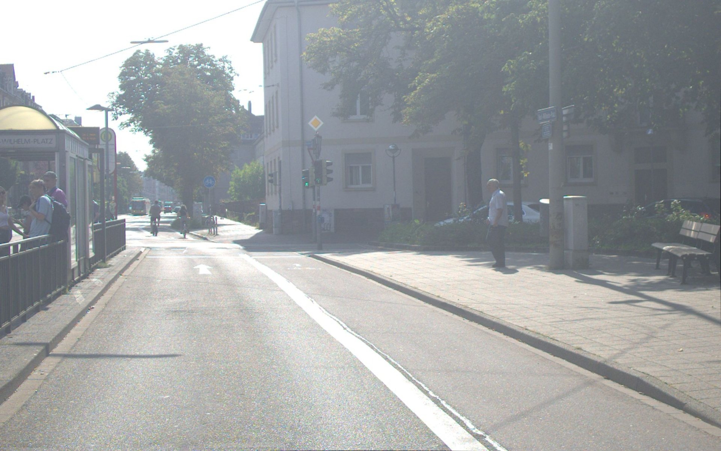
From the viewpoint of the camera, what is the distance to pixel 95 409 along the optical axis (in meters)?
9.53

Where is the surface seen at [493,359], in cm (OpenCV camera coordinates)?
(132, 135, 1255)

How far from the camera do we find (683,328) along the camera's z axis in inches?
541

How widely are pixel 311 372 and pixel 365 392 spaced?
125 centimetres

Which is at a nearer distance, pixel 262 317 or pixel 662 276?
pixel 262 317

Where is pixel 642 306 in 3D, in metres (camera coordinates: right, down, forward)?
(3.58, 1.06, 16.19)

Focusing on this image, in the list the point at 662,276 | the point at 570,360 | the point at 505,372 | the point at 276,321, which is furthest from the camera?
the point at 662,276

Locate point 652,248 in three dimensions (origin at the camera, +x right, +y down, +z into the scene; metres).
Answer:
(5.99, 0.55, 26.18)

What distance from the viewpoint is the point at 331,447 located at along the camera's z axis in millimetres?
8247

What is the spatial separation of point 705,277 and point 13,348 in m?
11.6

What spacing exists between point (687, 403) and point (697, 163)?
41.9 metres

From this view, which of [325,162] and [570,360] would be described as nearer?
[570,360]

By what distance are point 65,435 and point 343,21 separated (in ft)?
161

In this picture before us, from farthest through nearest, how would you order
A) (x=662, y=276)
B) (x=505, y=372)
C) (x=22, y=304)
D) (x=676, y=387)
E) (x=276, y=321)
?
(x=662, y=276)
(x=276, y=321)
(x=22, y=304)
(x=505, y=372)
(x=676, y=387)

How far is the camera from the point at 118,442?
8.21 metres

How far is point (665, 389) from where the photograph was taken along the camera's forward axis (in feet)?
33.2

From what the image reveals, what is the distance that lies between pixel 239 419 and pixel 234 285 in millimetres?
13925

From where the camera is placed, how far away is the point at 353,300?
19.6 meters

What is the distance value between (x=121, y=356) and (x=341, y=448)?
490 cm

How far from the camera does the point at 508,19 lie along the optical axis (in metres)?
32.0

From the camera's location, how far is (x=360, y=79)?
4945cm

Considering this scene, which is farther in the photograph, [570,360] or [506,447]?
[570,360]

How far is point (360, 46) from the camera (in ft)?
167
